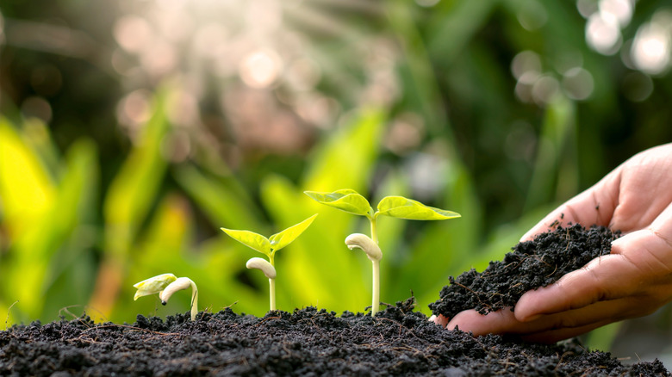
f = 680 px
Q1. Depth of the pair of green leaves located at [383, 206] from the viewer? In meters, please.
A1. 0.304

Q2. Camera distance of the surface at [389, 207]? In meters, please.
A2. 0.304

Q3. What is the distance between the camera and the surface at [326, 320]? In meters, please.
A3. 0.317

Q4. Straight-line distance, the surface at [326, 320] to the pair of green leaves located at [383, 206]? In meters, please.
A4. 0.061

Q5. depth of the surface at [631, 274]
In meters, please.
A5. 0.314

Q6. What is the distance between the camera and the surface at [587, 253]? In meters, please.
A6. 0.321

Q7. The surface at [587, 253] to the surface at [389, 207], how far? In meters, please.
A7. 0.099

